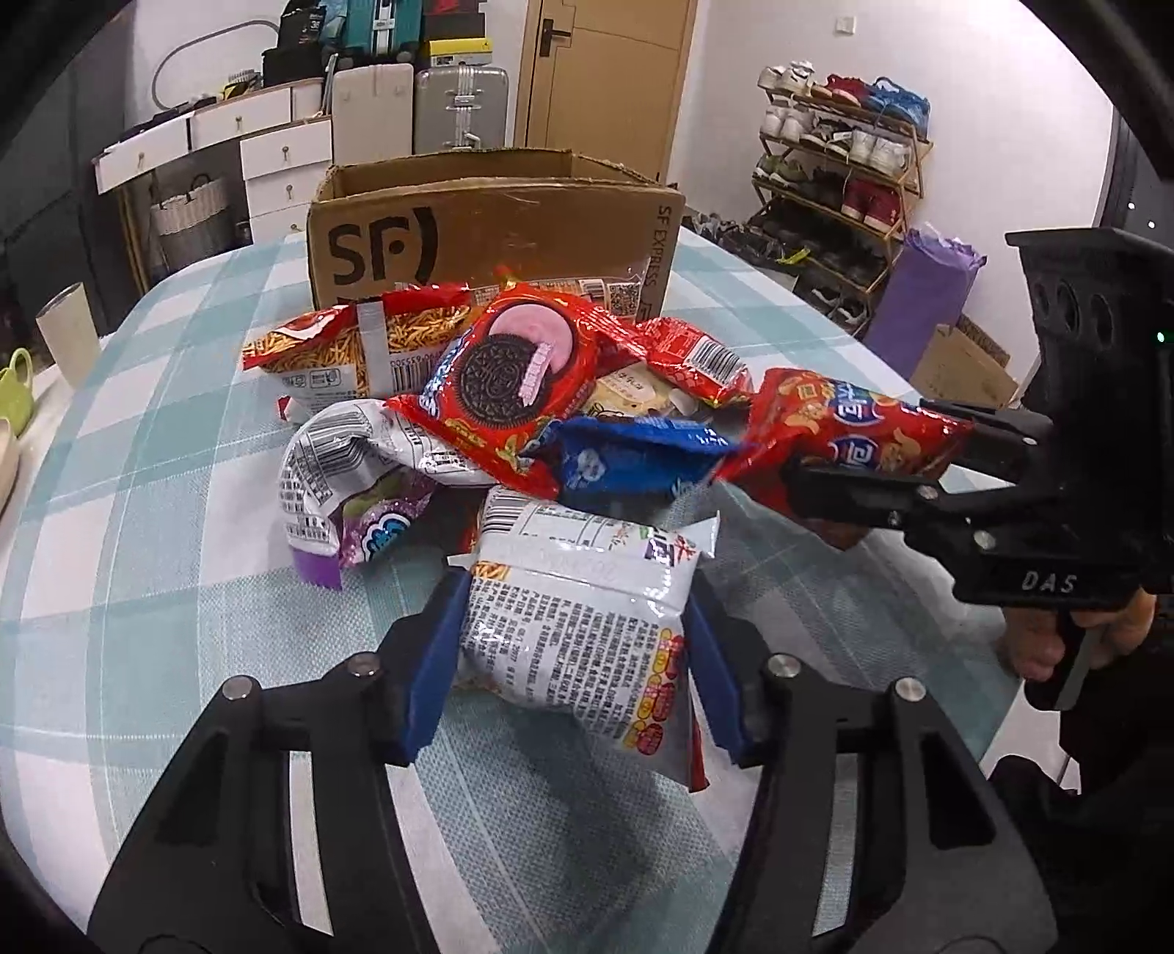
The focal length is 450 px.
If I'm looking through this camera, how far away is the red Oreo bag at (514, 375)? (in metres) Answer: 0.142 m
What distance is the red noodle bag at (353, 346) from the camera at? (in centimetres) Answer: 14.2 cm
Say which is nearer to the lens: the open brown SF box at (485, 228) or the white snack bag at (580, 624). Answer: The white snack bag
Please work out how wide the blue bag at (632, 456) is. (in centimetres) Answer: 2.7 cm
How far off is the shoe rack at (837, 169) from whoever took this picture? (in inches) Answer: 49.0 in
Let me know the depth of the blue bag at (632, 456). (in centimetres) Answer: 14.6 cm
